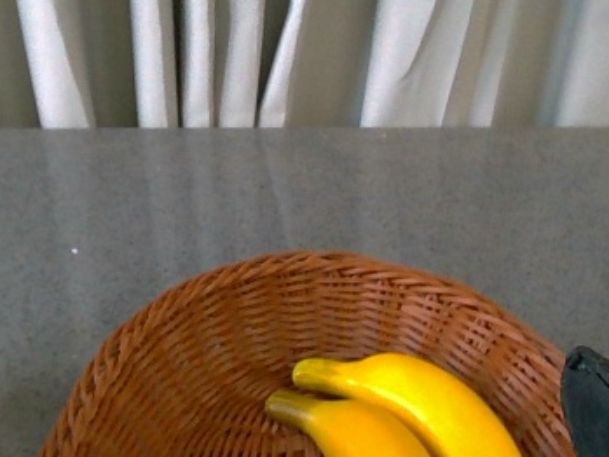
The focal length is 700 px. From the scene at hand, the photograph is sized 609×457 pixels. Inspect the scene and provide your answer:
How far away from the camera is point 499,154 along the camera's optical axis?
65.8cm

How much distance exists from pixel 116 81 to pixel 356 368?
0.43 metres

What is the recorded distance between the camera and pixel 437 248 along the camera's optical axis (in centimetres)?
53.0

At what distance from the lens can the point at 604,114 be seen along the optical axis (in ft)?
2.28

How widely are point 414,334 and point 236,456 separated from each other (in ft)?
0.38

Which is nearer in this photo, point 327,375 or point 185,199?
point 327,375

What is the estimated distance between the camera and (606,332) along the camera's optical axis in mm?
466

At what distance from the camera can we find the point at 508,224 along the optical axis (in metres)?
0.56

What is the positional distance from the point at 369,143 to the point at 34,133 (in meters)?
0.33

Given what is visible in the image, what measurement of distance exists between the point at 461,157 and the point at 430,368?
0.33 metres

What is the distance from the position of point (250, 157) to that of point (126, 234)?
0.509 feet

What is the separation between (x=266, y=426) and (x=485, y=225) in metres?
0.27

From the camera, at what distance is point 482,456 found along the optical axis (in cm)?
31.4

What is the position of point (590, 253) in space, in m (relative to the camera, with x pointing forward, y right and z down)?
(0.535, 0.207, 0.018)

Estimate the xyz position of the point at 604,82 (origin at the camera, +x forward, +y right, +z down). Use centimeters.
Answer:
(67.2, 27.4, -13.5)

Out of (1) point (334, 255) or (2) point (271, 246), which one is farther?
(2) point (271, 246)

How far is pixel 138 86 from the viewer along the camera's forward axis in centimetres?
65.9

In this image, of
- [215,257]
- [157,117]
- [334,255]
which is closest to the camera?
[334,255]

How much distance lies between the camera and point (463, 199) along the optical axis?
0.59 metres

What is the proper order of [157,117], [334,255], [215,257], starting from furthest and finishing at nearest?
[157,117]
[215,257]
[334,255]

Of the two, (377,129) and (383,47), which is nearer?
(383,47)

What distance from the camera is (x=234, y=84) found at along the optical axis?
64.5 centimetres

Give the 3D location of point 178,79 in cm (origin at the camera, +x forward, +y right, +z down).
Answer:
(65.8, -12.1, -14.4)
